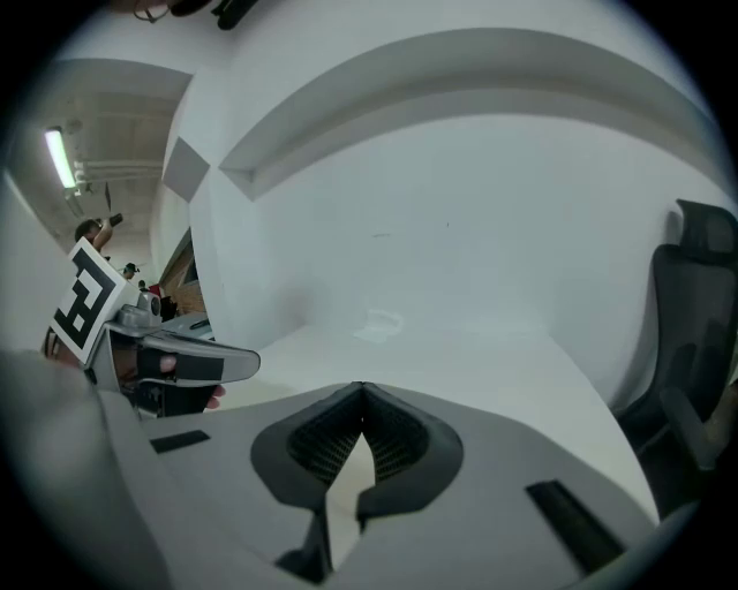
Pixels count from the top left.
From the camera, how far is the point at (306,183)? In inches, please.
Approx. 20 inches.
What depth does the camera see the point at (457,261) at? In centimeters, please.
Approx. 39 centimeters.
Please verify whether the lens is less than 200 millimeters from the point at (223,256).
No.
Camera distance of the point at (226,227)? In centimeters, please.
Approx. 55 centimeters.
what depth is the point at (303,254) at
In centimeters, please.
Approx. 58 centimeters.
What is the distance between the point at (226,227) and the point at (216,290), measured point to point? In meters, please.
Approx. 0.27 meters.
